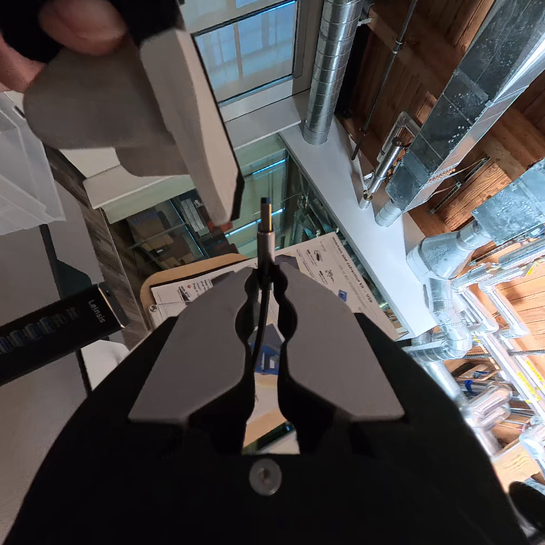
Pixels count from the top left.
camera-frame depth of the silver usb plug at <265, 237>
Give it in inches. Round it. 5
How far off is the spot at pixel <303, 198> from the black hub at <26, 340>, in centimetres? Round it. 468
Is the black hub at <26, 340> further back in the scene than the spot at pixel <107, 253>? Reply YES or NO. NO
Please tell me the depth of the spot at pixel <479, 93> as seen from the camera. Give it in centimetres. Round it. 164
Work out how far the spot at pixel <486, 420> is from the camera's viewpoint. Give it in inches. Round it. 110
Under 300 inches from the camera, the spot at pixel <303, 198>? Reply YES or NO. YES
